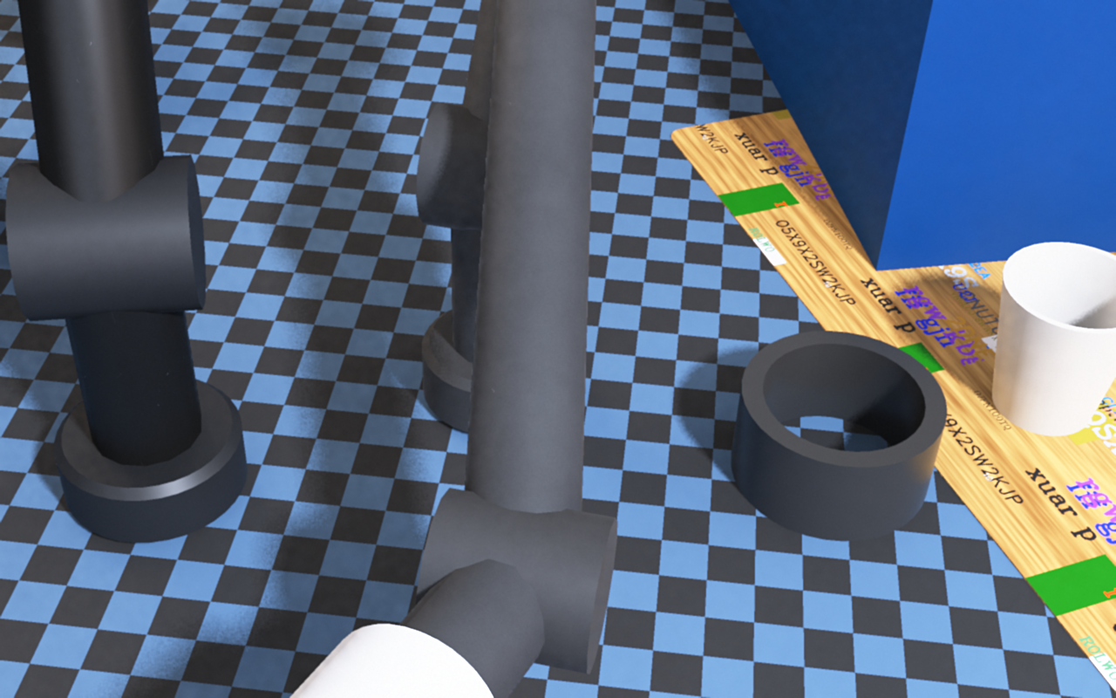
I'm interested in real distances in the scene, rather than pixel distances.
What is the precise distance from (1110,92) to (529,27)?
35.8 centimetres

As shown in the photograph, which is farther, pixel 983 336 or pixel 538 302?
pixel 983 336

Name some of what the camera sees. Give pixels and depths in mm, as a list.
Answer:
- cup (1046, 352): 726 mm

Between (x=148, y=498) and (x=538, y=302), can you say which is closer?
(x=538, y=302)

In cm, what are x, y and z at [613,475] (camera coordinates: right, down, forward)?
(2.7, 6.1, 73.4)

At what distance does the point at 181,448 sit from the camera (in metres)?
0.69

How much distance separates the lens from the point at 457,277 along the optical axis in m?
0.72

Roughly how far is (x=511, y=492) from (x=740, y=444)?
0.21 m

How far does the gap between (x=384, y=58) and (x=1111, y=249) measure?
486 mm

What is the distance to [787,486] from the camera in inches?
27.39

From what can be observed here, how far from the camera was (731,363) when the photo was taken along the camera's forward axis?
0.80m

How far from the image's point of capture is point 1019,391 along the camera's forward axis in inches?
29.67

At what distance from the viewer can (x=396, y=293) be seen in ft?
2.75

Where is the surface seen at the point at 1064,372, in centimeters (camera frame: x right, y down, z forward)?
(24.3, 1.1, 73.0)

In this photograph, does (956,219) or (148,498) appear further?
(956,219)

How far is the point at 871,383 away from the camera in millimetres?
749

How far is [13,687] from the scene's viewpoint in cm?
62.7

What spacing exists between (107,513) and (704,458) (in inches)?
11.10
